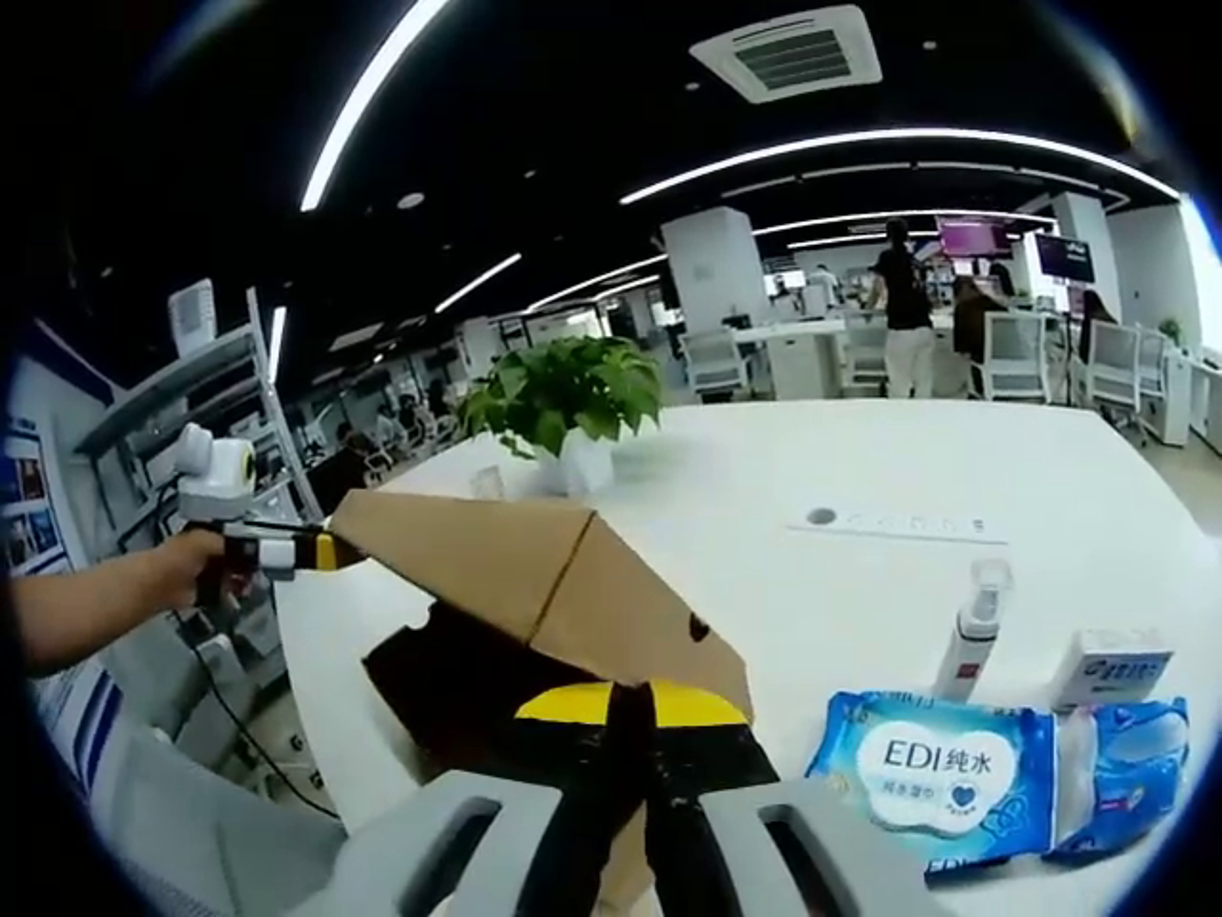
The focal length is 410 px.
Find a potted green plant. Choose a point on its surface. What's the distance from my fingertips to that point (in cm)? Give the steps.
Where the fingertips would meet: at (662, 655), depth ≈ 12.8 cm
Potted green plant: at (562, 396), depth ≈ 65.6 cm
Forward = object depth - fingertip depth = 65.6 - 12.8 = 52.8 cm
Right of the fingertips ≈ -12.2 cm
Down from the fingertips ≈ -21.3 cm
Distance = √(forward² + right² + down²) = √(52.8² + (-12.2)² + (-21.3)²) = 58.2 cm
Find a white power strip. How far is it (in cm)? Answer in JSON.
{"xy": [833, 520], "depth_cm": 46.3}
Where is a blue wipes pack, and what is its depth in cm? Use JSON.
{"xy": [905, 759], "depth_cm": 15.4}
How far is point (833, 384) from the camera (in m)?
2.985
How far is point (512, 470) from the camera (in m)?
1.055
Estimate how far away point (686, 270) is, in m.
5.167
